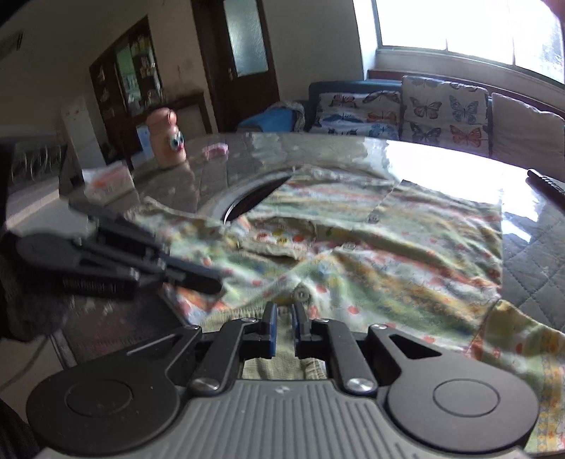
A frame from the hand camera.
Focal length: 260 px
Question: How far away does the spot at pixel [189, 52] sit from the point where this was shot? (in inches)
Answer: 87.2 inches.

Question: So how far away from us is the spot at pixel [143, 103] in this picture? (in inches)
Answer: 117.8 inches.

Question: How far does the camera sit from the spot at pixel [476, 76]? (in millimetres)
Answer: 1443 millimetres.

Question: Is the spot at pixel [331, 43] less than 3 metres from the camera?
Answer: Yes.

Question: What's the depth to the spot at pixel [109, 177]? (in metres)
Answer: 0.500 metres.

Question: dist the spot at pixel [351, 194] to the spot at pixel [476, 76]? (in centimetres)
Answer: 236.4 centimetres.

